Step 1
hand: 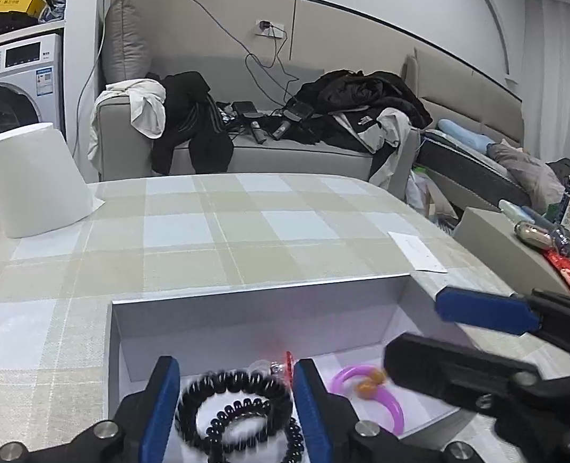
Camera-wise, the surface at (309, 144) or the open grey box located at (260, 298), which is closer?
The open grey box located at (260, 298), I think.
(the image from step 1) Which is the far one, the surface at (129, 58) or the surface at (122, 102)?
The surface at (129, 58), it's more distant.
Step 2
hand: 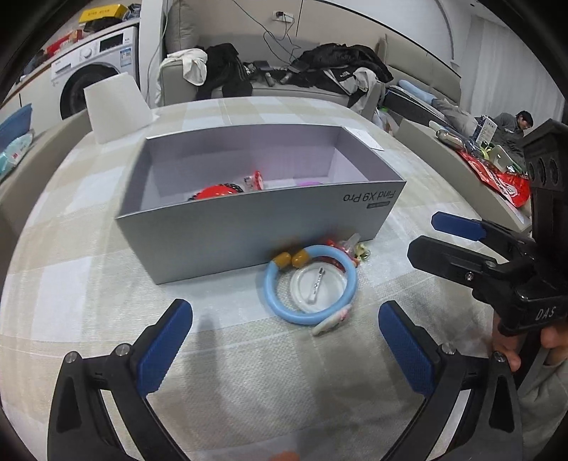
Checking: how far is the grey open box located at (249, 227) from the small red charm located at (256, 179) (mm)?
Estimated: 80 mm.
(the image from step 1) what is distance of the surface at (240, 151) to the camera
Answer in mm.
Around 1138 mm.
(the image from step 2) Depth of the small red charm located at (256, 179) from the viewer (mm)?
Somewhere near 183 mm.
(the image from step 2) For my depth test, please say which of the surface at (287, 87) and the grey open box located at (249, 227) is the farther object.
The surface at (287, 87) is the farther one.
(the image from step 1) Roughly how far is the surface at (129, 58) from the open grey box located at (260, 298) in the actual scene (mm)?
About 1355 mm, straight-line.
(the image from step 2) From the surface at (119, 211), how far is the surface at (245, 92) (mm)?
1120 mm or so.
